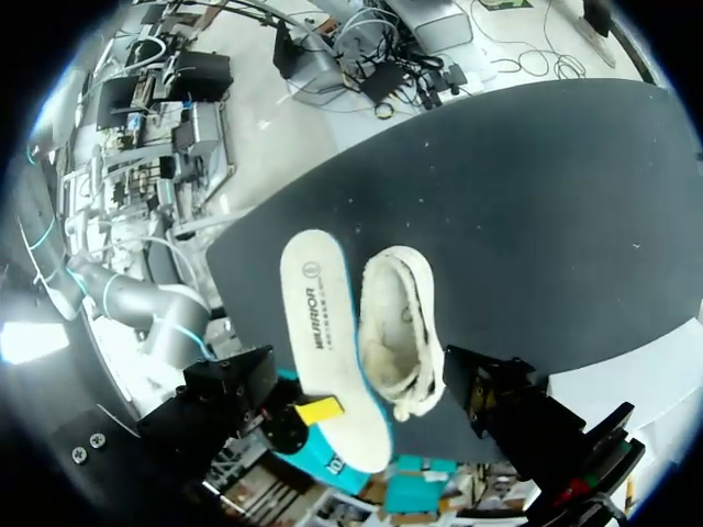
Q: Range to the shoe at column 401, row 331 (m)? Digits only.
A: 0.323
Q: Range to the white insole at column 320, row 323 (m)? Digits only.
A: 0.177
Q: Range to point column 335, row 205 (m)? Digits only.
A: 0.319
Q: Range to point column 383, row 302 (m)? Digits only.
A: 0.317
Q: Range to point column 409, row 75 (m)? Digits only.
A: 0.679
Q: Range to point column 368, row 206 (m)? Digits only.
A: 0.295
